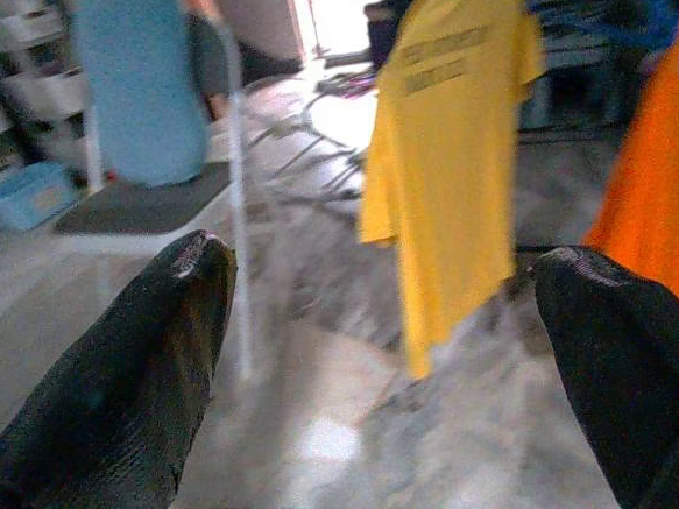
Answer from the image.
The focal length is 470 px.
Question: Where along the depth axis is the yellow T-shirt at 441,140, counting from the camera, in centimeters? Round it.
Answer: 68 centimeters

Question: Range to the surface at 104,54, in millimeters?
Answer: 1015 millimeters

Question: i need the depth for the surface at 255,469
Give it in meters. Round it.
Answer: 0.91 meters

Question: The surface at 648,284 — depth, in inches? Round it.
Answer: 3 inches

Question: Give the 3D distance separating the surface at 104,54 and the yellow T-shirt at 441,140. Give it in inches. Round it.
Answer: 31 inches

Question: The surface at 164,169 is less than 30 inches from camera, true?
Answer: No

